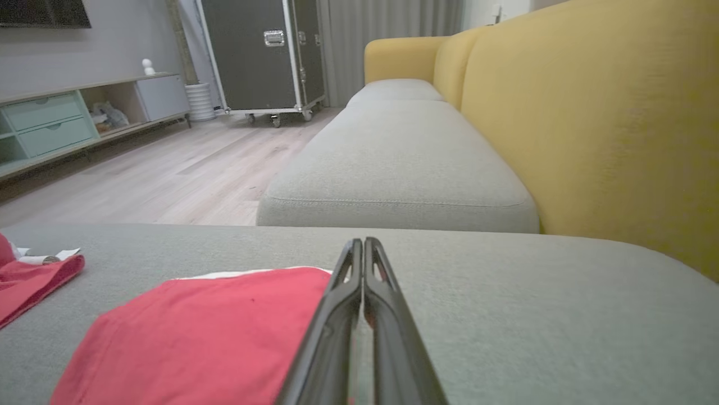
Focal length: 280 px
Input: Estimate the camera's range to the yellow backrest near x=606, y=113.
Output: Relative to the camera, the yellow backrest near x=606, y=113 sits at a depth of 385mm.
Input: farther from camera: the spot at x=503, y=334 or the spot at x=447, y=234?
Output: Of the pair the spot at x=503, y=334 and the spot at x=447, y=234, the one farther out is the spot at x=447, y=234.
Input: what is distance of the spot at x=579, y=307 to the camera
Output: From where the picture was taken, the spot at x=579, y=307 is about 234mm away.
